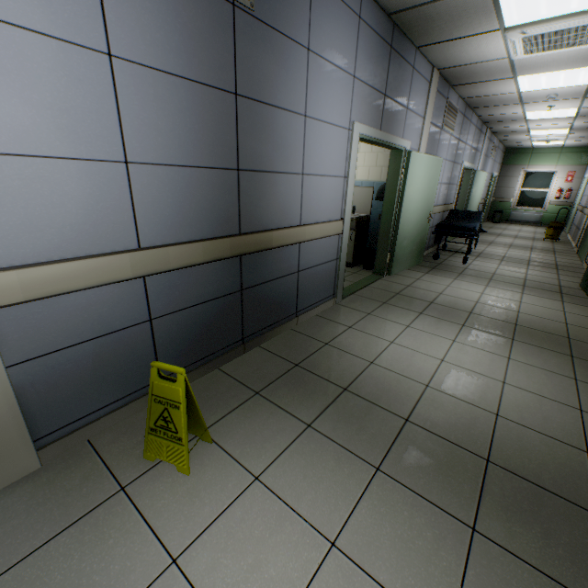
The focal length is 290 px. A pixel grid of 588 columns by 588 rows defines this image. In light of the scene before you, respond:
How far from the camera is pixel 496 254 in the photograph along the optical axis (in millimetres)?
7422

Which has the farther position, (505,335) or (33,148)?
(505,335)

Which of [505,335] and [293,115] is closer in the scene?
[293,115]

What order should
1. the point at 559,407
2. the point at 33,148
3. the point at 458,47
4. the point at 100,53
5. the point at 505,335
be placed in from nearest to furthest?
the point at 33,148
the point at 100,53
the point at 559,407
the point at 505,335
the point at 458,47

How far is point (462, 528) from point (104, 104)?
9.11ft

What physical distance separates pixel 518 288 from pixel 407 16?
4.28 m

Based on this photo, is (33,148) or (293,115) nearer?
(33,148)

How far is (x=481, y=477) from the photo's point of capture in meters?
1.71

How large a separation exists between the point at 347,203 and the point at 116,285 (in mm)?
2718

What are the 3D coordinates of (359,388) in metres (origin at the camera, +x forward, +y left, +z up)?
(2.41, -0.54, -0.77)

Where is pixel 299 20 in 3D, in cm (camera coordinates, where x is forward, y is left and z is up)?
(232, -4, 216)

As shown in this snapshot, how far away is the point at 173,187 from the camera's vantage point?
6.16 ft

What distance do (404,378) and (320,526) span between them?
1.46m

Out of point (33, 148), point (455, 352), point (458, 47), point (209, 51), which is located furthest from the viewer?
point (458, 47)

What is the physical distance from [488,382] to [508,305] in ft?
7.51

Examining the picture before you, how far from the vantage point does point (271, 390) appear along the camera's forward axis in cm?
233

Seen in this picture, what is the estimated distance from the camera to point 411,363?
2.77 m

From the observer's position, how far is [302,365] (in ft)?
8.77

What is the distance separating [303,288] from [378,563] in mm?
2425

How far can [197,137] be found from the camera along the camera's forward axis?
192 centimetres

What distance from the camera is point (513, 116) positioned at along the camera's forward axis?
24.5 feet

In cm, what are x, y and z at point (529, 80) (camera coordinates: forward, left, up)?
(498, -399, 362)

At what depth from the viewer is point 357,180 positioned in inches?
227
